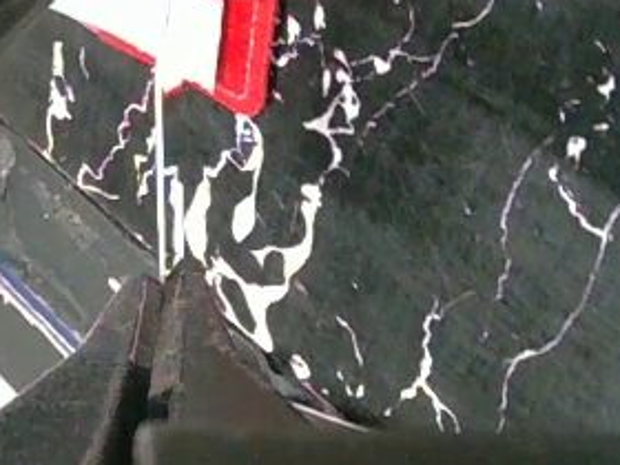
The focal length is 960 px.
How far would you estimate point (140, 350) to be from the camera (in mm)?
105

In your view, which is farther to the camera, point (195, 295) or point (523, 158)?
point (523, 158)

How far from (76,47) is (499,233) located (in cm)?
13.8

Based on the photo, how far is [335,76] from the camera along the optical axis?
212 millimetres

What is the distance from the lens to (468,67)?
0.622ft

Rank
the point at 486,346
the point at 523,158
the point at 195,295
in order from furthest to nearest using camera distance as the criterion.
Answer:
the point at 486,346, the point at 523,158, the point at 195,295

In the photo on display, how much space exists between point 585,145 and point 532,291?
3.5 cm

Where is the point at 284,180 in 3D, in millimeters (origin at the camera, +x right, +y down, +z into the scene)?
(-7, -13, 235)

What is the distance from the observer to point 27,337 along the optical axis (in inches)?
14.17

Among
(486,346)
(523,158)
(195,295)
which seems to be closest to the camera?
(195,295)

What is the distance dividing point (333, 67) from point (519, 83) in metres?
0.045

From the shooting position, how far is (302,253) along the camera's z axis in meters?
0.242

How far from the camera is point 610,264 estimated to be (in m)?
0.187

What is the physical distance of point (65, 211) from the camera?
0.314 meters

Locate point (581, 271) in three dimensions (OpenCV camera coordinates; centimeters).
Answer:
(5.1, 0.7, 19.1)

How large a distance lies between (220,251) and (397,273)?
60 mm

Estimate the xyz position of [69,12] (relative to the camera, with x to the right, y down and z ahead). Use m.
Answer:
(-0.067, -0.061, 0.259)

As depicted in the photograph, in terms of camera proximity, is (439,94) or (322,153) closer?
(439,94)

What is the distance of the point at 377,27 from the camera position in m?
0.200

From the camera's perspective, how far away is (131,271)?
302mm
